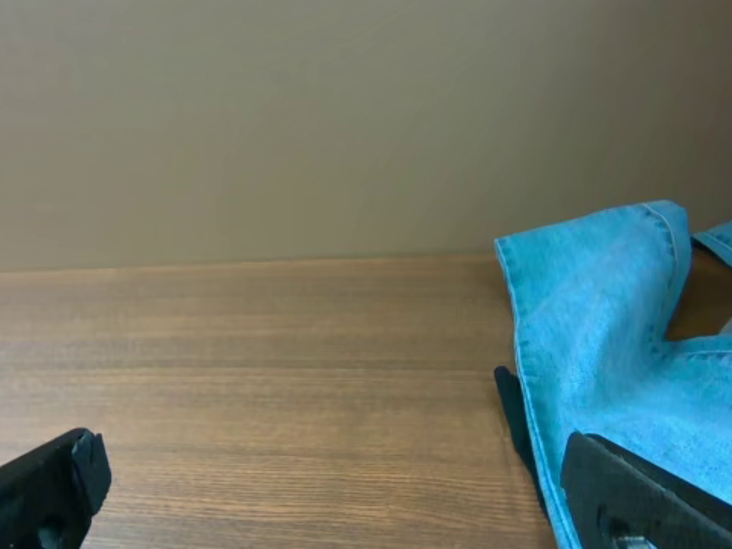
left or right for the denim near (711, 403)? right
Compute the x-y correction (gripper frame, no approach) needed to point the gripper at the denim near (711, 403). right 0.229 m; down 0.126 m
